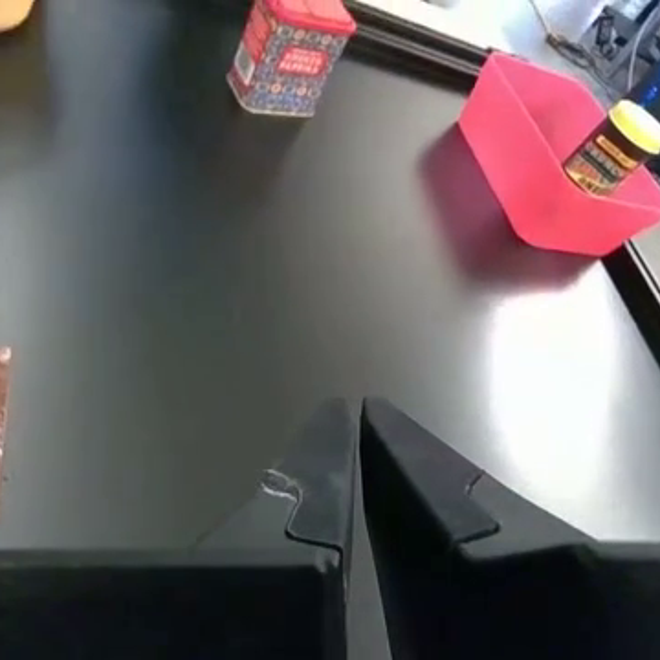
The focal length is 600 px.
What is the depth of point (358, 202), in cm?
44.1
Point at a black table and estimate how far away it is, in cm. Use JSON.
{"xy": [186, 275], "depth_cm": 33.5}
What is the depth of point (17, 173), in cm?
32.9
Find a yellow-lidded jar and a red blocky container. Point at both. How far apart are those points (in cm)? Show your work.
Yellow-lidded jar: at (613, 149), depth ≈ 47.2 cm
Red blocky container: at (290, 52), depth ≈ 41.9 cm
Gap across the image ≈ 26.0 cm
Depth gap = 47.2 - 41.9 = 5.3 cm
Total distance = √(gap across the image² + depth gap²) = √(26.0² + 5.3²) = 26.5 cm
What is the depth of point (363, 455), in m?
0.09
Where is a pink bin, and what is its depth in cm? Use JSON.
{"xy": [532, 156], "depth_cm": 48.4}
